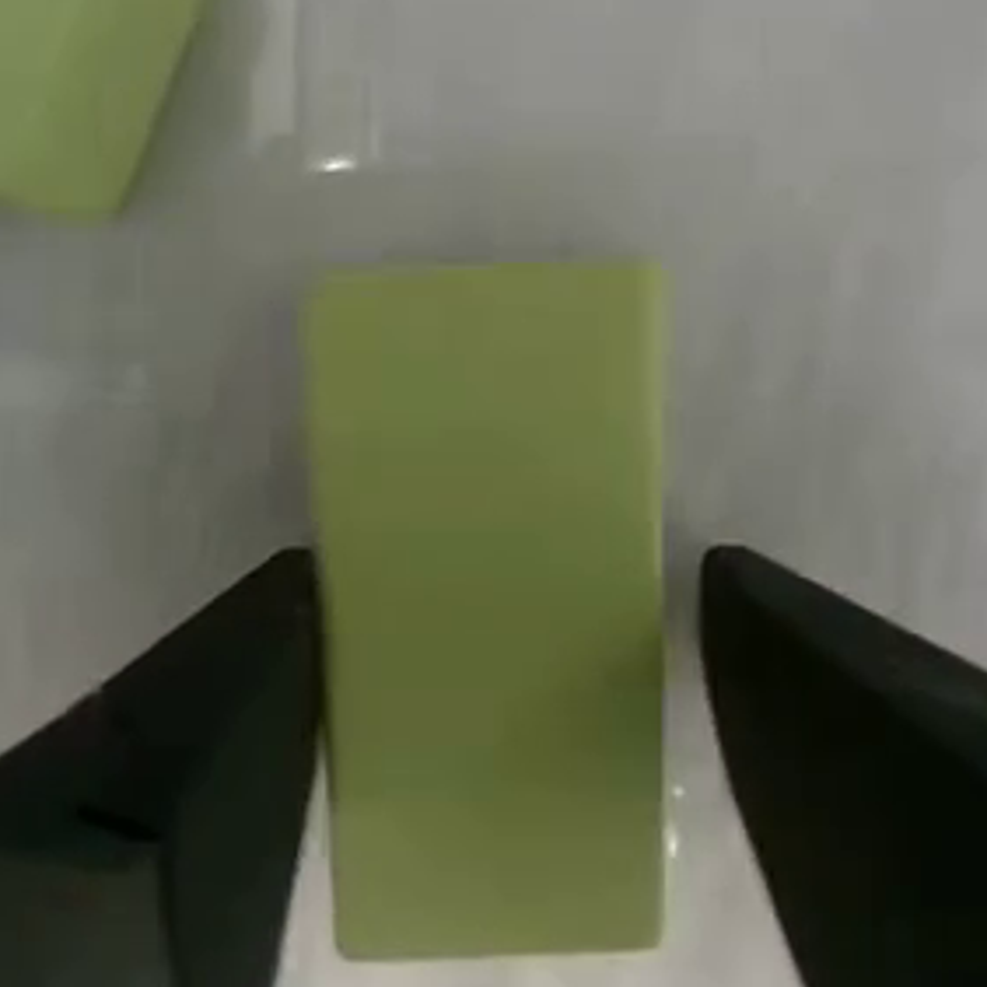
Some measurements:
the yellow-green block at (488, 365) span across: 2.7 cm
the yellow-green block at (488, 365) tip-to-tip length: 5.9 cm
